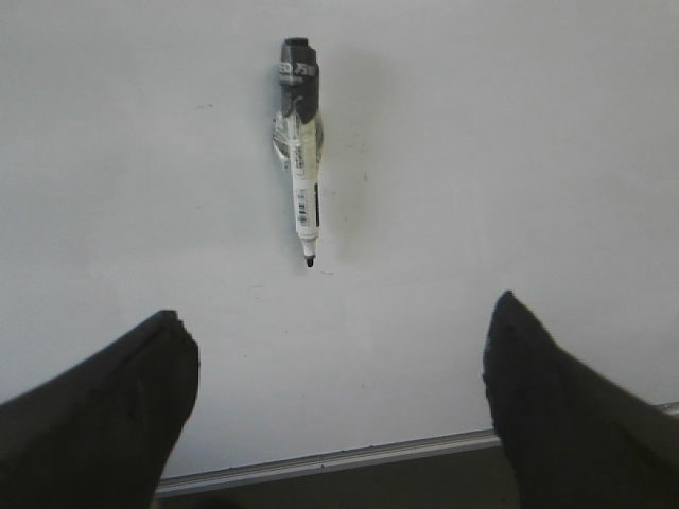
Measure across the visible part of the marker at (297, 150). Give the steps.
Physical size ≈ 11.0 cm
Edges: (297, 37), (297, 234)
Size in the image = 234 - 37 = 197 px
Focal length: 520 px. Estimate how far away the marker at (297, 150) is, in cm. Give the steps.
Depth = focal length * physical size / size in the image = 520 * 11.0 / 197 = 29.0 cm
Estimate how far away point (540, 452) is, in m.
0.091
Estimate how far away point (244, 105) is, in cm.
29.5
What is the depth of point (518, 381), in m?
0.100
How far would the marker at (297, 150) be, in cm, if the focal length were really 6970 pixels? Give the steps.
Depth = focal length * physical size / size in the image = 6970 * 11.0 / 197 = 389.2 cm
